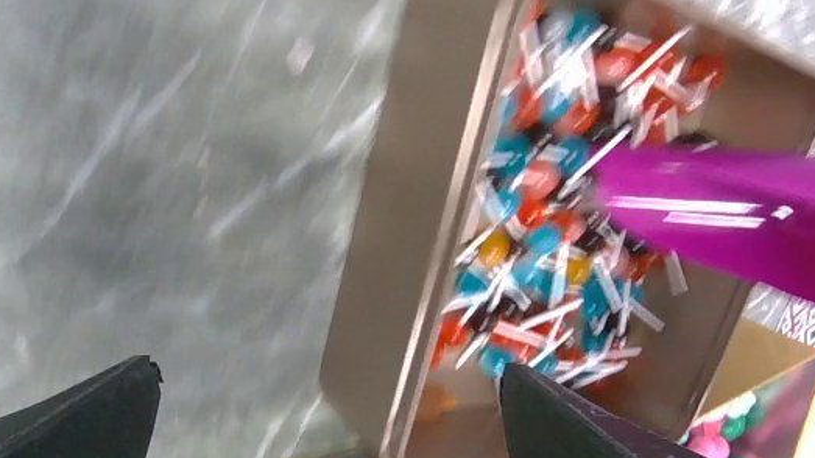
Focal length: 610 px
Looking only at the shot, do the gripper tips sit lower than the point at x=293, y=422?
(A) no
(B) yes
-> (A) no
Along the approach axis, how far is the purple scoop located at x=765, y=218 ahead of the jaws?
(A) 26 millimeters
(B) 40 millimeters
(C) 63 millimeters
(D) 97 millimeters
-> (D) 97 millimeters
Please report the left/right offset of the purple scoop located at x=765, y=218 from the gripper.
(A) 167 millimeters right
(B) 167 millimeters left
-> (A) 167 millimeters right
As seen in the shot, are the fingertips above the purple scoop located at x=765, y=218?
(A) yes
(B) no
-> (B) no
